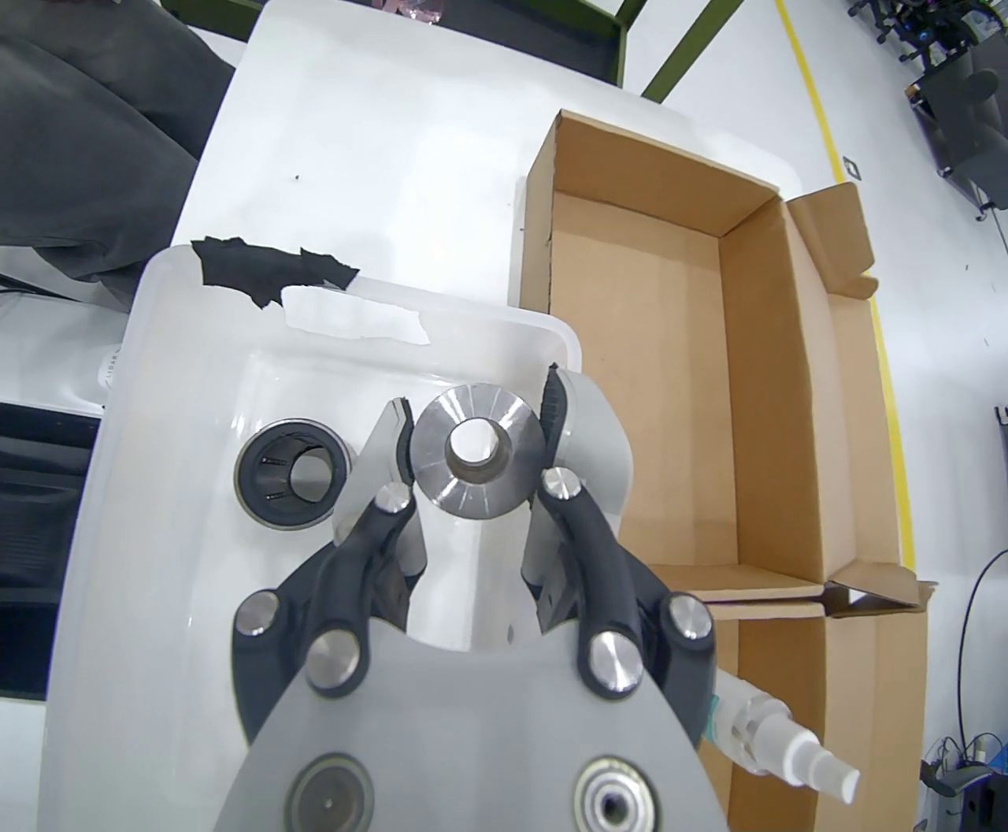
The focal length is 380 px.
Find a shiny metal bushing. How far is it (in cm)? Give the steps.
Location: (509, 427)
Edges: (454, 515), (500, 387)
Apparent size = √((500 − 454)² + (515 − 387)²) = 136 px
Physical size ≈ 4.0 cm
Distance = focal length × physical size ÷ apparent size = 380 × 4.0 ÷ 136 = 11.2 cm
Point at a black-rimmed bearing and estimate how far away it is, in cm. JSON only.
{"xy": [290, 473], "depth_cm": 18.1}
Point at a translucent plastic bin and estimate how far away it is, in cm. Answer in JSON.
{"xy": [158, 394], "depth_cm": 16.5}
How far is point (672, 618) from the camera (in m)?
0.068
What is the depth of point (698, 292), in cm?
34.5
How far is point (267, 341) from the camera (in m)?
0.239
